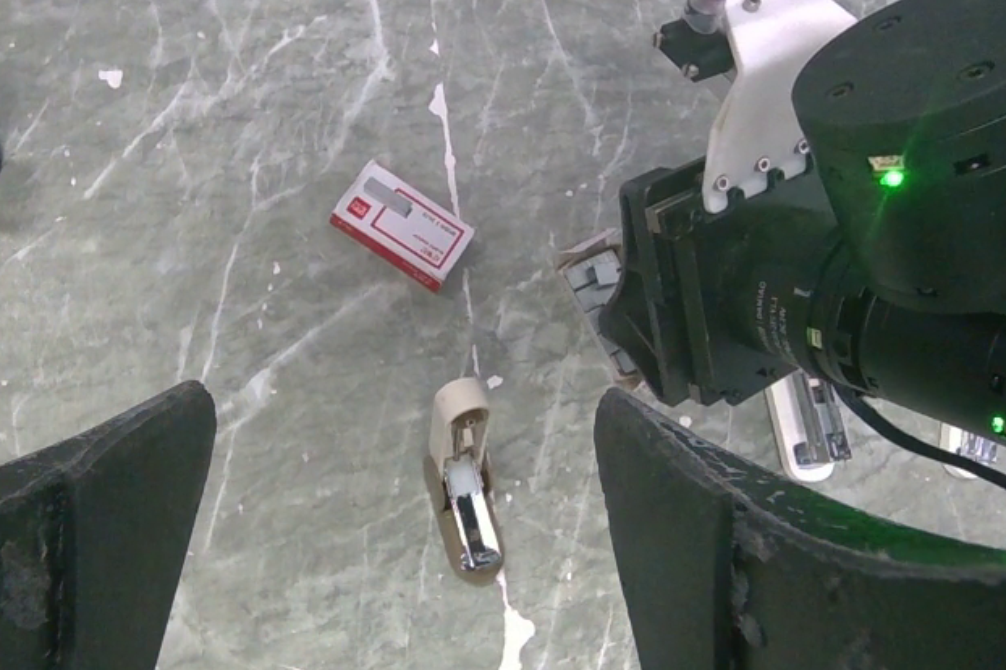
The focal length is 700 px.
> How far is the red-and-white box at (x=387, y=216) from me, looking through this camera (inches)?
The camera is 14.4 in from the red-and-white box at (x=387, y=216).
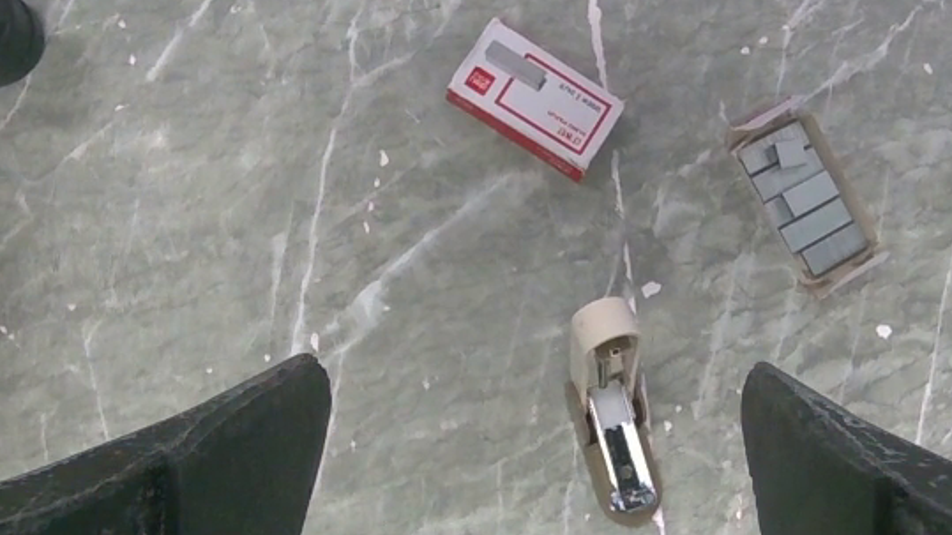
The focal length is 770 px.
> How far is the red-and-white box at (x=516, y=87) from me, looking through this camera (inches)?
The camera is 12.7 in from the red-and-white box at (x=516, y=87).
